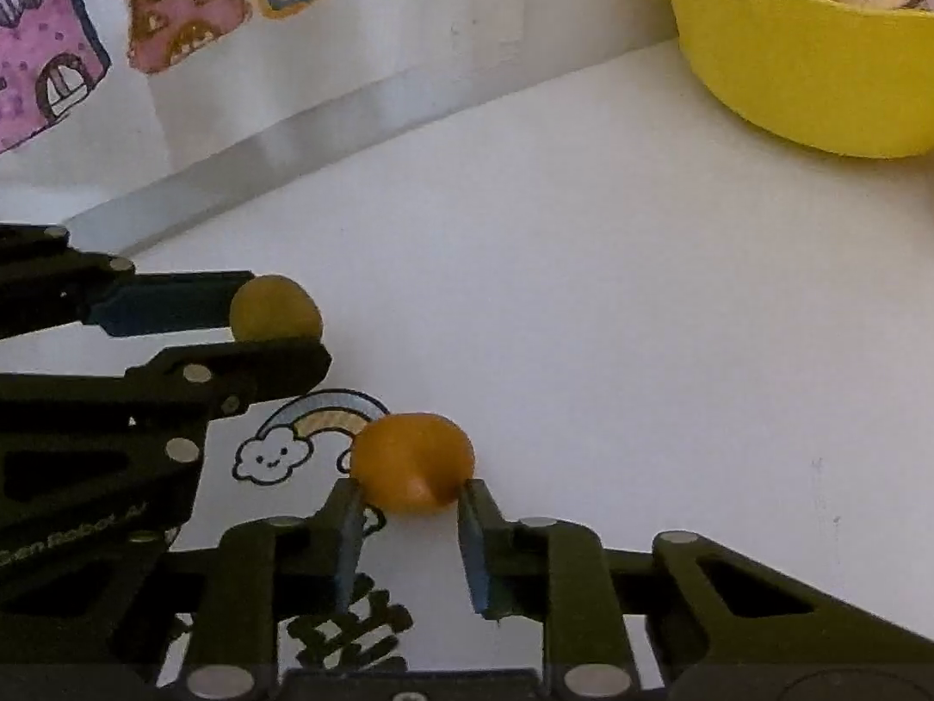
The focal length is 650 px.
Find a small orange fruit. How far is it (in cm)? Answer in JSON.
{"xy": [410, 461], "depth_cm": 14.3}
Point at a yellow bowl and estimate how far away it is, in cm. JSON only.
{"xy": [831, 76], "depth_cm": 20.5}
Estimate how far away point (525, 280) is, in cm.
23.6
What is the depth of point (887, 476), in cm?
16.2
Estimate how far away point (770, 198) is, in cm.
24.7
